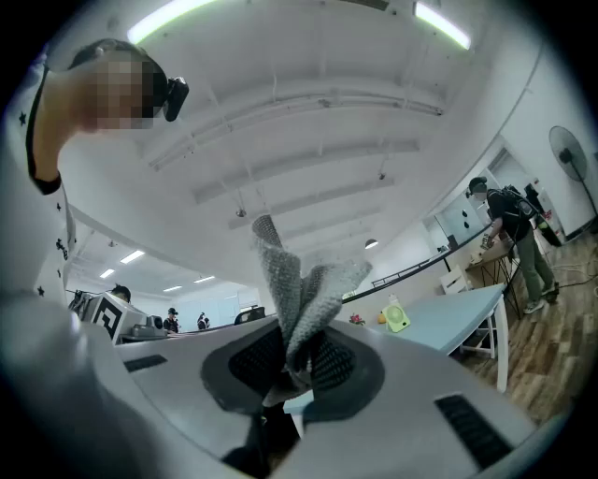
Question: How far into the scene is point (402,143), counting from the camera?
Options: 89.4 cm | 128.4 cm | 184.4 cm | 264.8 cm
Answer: 264.8 cm

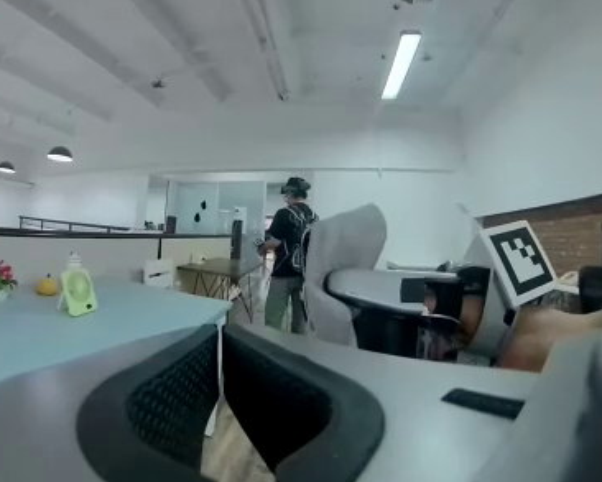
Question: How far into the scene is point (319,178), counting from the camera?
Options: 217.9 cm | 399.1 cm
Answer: 399.1 cm

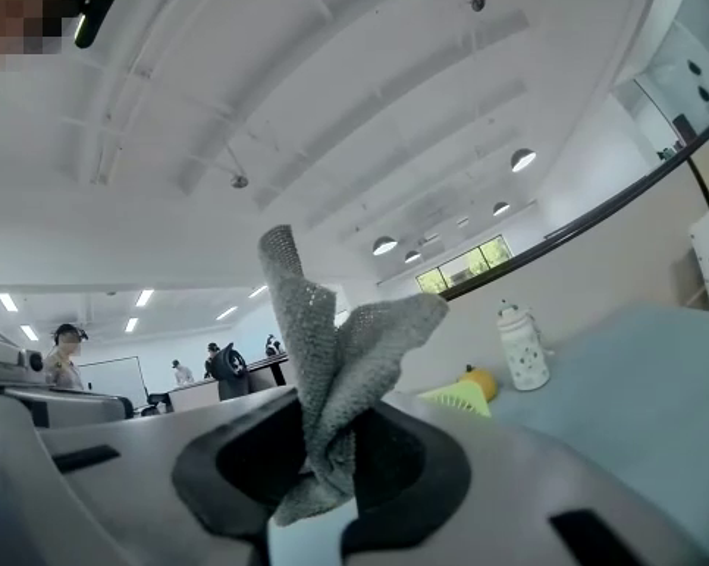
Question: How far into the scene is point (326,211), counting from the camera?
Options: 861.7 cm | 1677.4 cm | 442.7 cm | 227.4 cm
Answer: 442.7 cm

